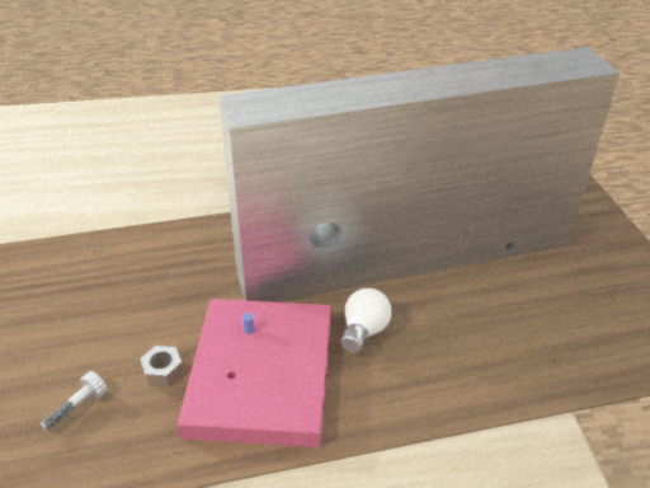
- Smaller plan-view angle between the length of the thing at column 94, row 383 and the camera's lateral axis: 54°
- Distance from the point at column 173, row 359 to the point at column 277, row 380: 0.059 m
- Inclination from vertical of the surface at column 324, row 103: 90°
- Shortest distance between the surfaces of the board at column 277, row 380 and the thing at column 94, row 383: 0.042 m
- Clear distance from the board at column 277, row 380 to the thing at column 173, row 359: 0.007 m
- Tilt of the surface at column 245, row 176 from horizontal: 90°
